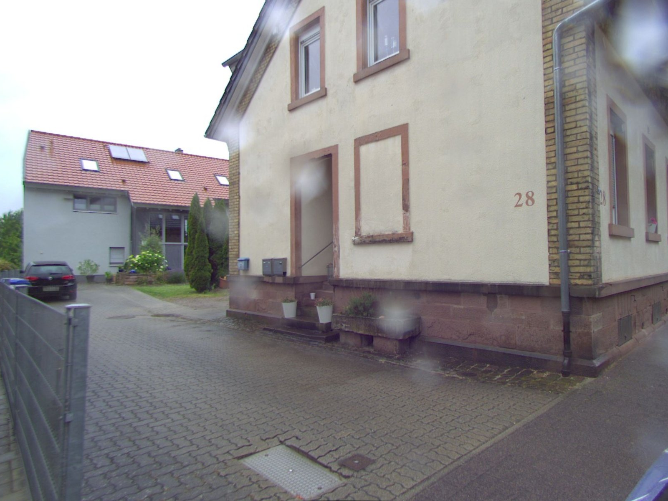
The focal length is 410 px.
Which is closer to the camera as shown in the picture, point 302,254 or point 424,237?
point 424,237

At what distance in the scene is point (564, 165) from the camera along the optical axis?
5310 mm

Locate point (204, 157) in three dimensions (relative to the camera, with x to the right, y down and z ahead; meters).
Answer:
(-11.07, -7.66, 35.67)

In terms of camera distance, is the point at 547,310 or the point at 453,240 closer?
the point at 547,310

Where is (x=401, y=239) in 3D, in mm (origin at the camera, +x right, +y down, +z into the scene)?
(1209, -192, 7426)

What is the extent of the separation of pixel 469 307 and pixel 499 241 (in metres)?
1.11

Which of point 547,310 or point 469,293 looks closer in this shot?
point 547,310

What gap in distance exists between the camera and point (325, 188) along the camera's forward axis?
10.5 m

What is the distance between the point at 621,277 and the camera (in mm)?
6222

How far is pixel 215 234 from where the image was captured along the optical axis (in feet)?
64.2

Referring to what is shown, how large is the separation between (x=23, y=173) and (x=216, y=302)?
680 inches

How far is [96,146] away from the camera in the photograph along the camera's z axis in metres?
30.4

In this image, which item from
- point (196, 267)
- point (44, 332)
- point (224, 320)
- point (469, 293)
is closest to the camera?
point (469, 293)

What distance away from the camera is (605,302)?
547 centimetres

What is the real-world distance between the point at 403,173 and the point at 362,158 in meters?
1.14

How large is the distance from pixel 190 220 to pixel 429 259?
1449 cm

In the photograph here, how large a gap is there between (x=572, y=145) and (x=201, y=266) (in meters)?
16.1

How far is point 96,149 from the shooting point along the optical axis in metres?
30.0

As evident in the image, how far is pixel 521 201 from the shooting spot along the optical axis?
593 centimetres

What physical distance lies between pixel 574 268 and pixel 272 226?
695 centimetres

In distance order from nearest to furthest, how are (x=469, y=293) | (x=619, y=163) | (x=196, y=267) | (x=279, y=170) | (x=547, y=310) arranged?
(x=547, y=310) → (x=469, y=293) → (x=619, y=163) → (x=279, y=170) → (x=196, y=267)

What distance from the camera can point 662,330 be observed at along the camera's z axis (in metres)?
7.64

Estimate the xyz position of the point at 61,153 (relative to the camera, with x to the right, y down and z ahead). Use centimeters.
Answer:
(-1800, -620, 2779)
